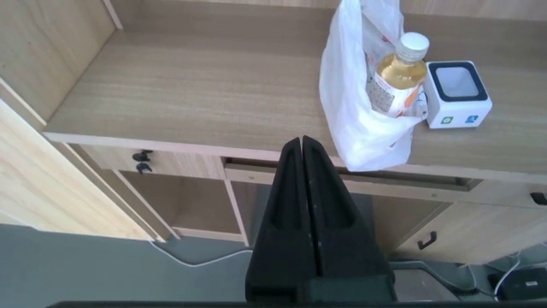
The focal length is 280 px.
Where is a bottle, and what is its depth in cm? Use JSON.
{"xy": [402, 71], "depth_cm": 39.0}
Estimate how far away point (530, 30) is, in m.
0.704
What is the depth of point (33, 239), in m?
1.170
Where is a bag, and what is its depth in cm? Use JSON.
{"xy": [371, 135], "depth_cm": 38.4}
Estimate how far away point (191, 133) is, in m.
0.501
